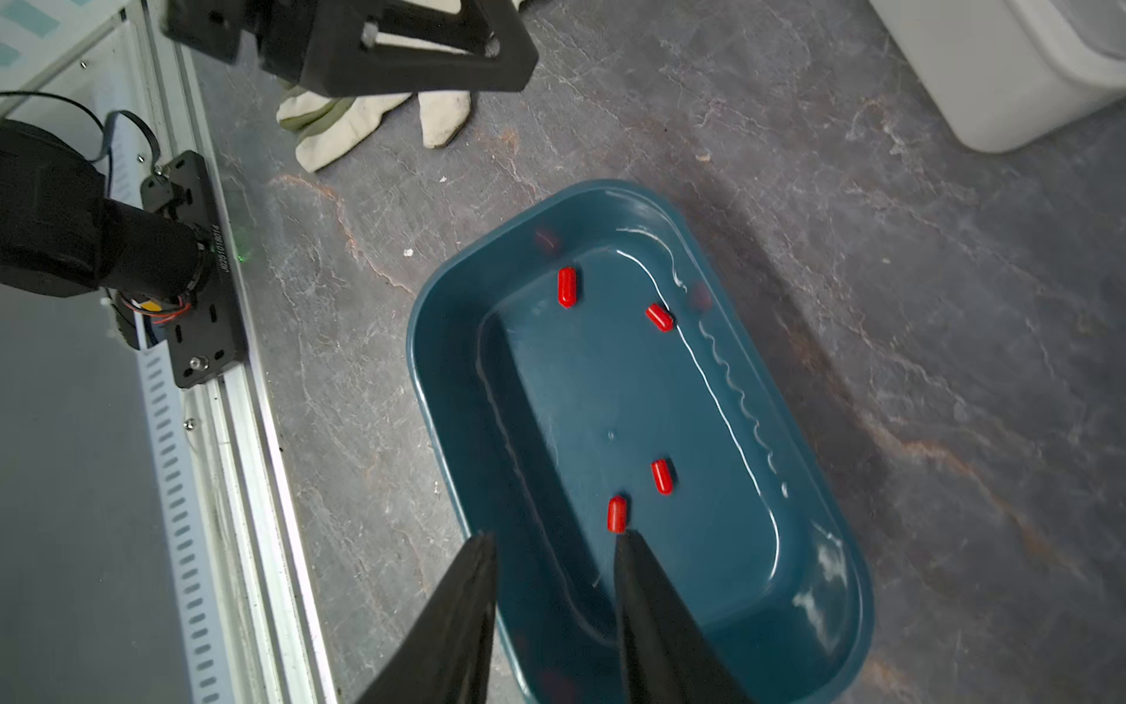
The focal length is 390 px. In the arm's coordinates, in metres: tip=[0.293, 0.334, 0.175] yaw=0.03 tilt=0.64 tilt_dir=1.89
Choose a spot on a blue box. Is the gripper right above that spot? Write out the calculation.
Blue box: pixel (439, 389)
Spot straight below the gripper: (610, 466)
Error right in the picture ≈ -0.094 m
Error up in the picture ≈ 0.044 m
Picture right, in the arm's axes = (cos(yaw), sin(yaw)) = (cos(0.03), sin(0.03)) = (1.000, 0.030)
Picture up, in the arm's axes = (-sin(yaw), cos(yaw)) = (-0.030, 1.000)
Move = error right × picture right + error up × picture up = -0.094 × (1.000, 0.030) + 0.044 × (-0.030, 1.000) = (-0.095, 0.041) m
New position = tip + move = (0.293, 0.334) + (-0.095, 0.041) = (0.198, 0.375) m
Length of the move = √((-0.095)² + 0.041²) = 0.103 m
Lined up (within 0.02 m)? 0.103 ≥ 0.02, so no
